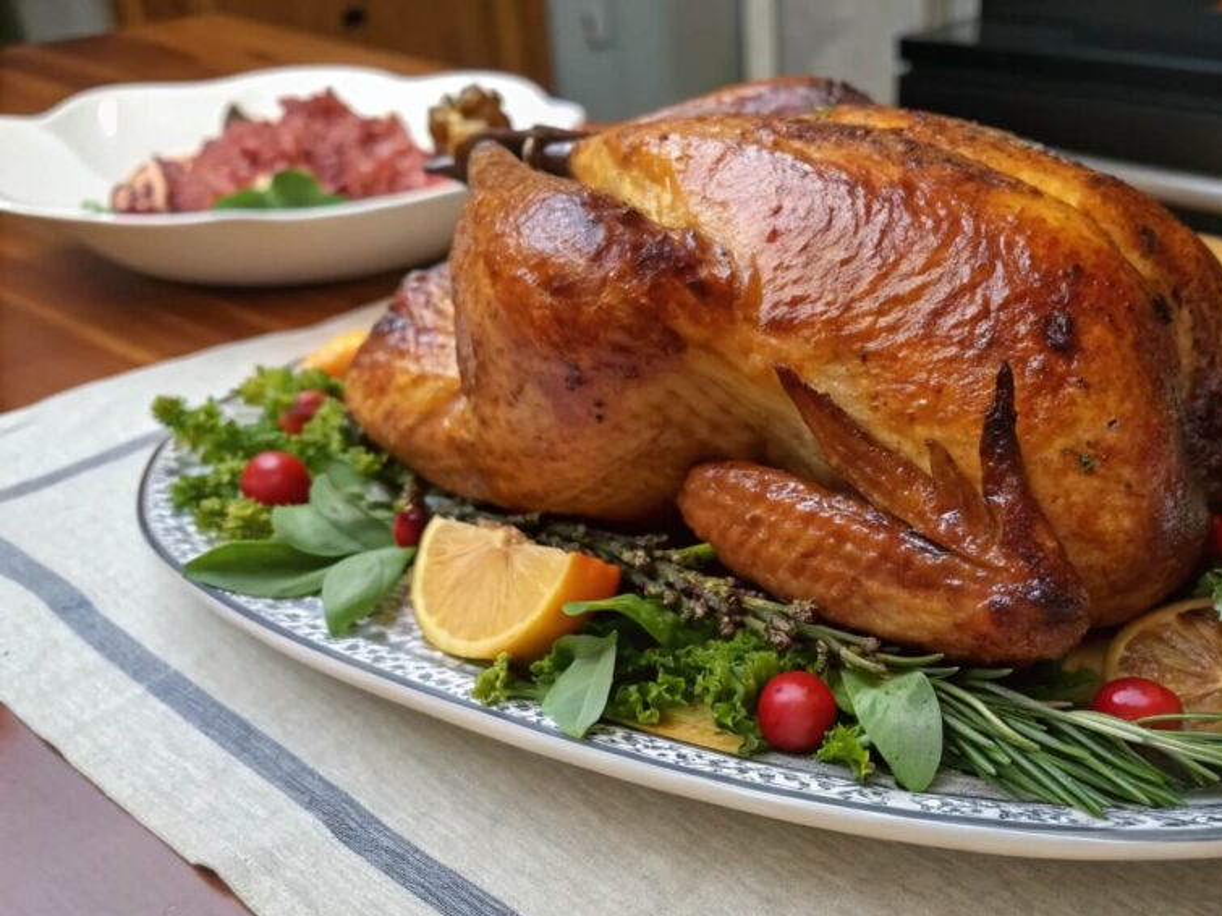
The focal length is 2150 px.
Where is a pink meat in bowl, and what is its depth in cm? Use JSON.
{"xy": [275, 149], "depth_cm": 120.7}
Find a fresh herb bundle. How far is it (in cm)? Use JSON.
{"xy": [944, 699], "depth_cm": 70.1}
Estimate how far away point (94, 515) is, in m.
0.910
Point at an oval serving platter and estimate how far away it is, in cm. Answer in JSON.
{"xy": [954, 808], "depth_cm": 65.2}
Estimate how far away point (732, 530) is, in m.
0.757
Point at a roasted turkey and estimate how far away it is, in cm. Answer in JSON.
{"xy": [844, 364], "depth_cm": 72.5}
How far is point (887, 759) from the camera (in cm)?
67.5
